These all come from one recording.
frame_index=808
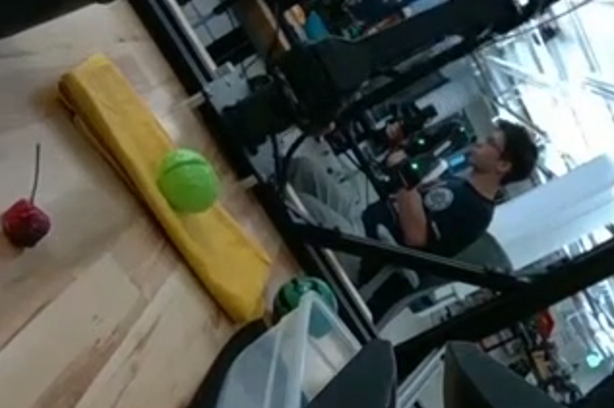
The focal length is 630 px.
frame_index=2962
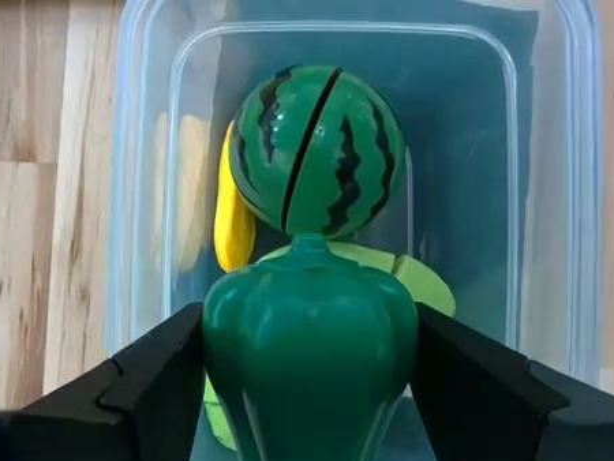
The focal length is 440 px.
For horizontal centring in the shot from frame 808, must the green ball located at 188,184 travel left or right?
right

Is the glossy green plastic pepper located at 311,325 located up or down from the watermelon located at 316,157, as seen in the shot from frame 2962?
down

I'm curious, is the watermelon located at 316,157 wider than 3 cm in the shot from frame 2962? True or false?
true

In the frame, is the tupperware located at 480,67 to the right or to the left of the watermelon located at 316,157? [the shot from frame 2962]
right

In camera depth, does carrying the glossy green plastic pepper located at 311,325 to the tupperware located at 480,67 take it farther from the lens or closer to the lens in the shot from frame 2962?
farther

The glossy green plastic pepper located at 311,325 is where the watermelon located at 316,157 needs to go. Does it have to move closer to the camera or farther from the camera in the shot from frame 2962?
closer

